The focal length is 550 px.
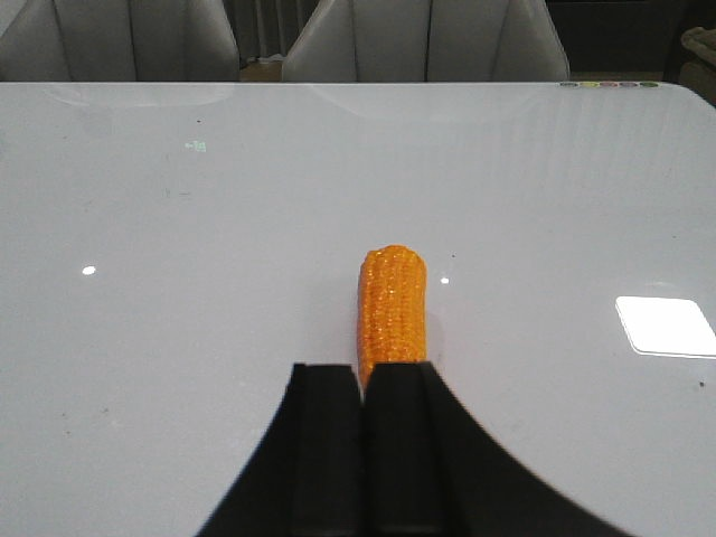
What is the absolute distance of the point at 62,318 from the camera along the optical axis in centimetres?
38.8

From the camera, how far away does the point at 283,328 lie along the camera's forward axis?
0.375 metres

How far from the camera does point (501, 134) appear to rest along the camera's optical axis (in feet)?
2.148

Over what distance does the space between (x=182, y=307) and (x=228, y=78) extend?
0.755m

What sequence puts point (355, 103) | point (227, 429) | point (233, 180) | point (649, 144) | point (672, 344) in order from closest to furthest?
point (227, 429) < point (672, 344) < point (233, 180) < point (649, 144) < point (355, 103)

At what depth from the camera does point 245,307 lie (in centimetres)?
39.5

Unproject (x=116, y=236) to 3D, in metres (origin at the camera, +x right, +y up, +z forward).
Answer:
(-0.205, 0.016, 0.479)

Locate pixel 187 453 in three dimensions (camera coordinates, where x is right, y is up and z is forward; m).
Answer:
(-0.089, -0.105, 0.294)

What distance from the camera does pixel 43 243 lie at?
18.63 inches

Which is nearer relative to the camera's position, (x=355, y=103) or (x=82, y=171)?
(x=82, y=171)

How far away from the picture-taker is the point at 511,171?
569mm

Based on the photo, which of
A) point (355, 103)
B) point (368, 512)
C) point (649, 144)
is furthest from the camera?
point (355, 103)

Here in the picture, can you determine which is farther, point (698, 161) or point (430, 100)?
point (430, 100)

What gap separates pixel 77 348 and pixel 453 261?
0.902 feet

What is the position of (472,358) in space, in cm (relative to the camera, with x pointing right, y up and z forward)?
(7.4, -6.5, 34.7)

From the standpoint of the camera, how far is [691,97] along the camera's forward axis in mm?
749

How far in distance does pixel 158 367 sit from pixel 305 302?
0.108 meters

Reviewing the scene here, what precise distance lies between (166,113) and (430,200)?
1.374 feet

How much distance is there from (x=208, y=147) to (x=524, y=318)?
42.6cm

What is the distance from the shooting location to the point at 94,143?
0.659 m

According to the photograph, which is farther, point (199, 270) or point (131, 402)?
point (199, 270)

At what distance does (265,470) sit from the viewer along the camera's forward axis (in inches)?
3.27
